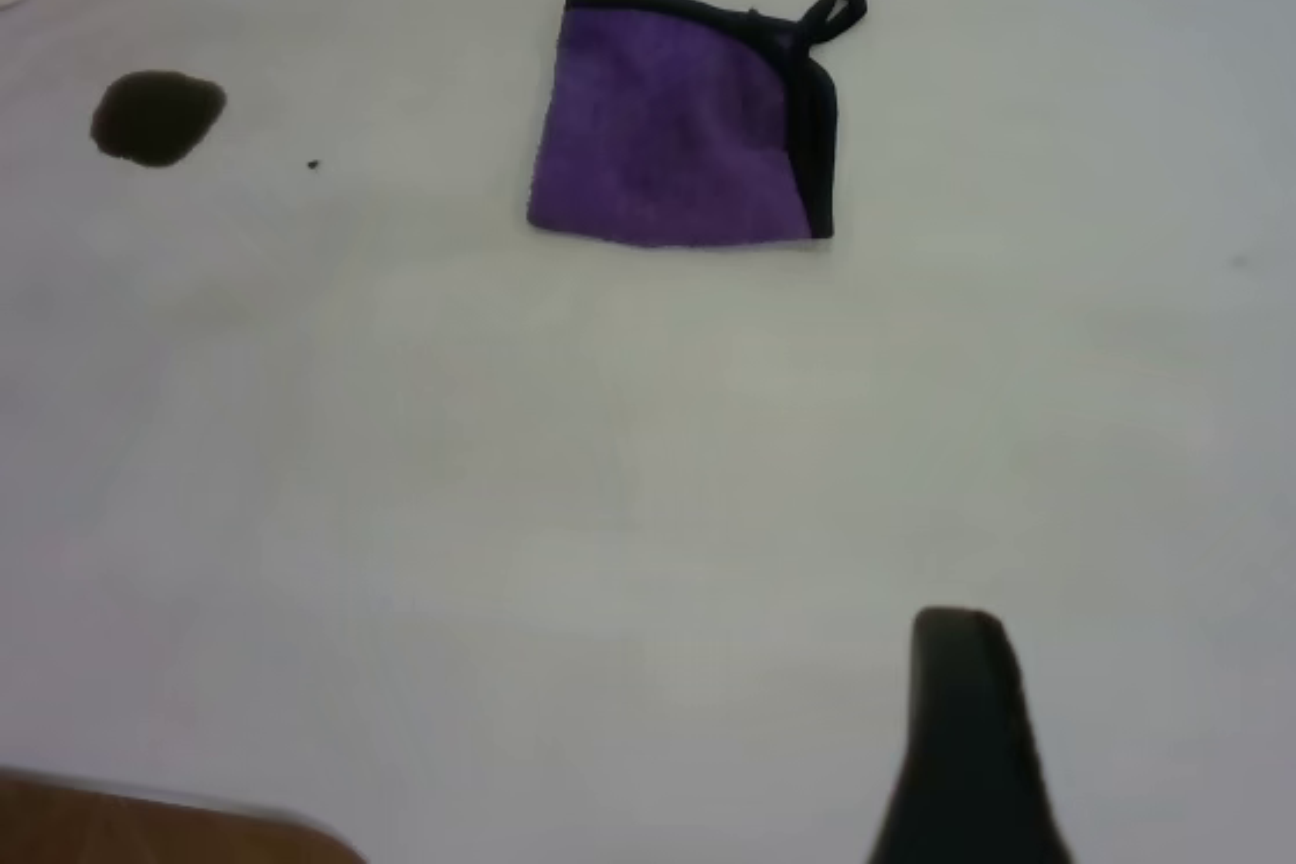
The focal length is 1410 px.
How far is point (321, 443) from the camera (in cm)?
50.8
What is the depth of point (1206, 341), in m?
0.547
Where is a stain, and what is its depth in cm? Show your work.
Pixel: (161, 114)
Opposite edges: (101, 101), (208, 133)
Span in the image = sqrt((208 - 101)^2 + (133 - 101)^2) = 112 px
Actual span ≈ 4.7 cm
Distance = focal length * actual span / span in the image = 1410 * 4.7 / 112 = 59.2 cm
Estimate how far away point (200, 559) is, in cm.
48.4
